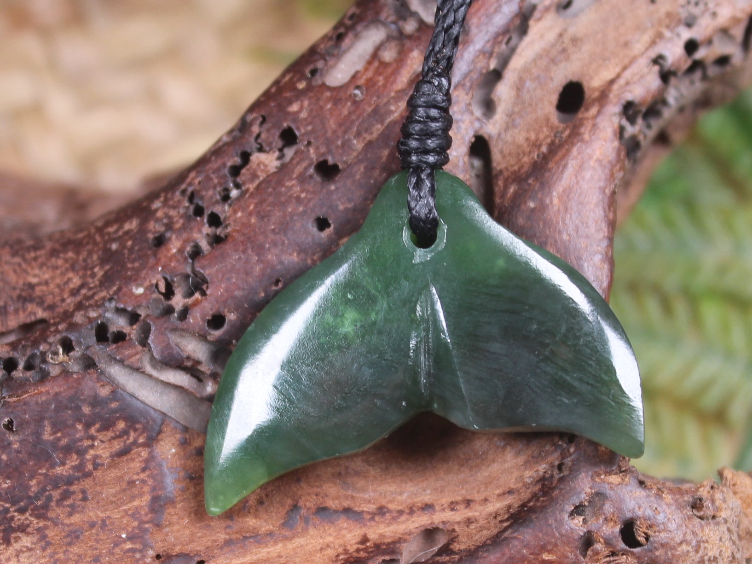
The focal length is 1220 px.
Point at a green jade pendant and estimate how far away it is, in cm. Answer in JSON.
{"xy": [421, 348], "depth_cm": 11.0}
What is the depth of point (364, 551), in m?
0.114
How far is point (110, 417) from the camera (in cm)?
11.3
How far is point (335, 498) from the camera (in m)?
0.114
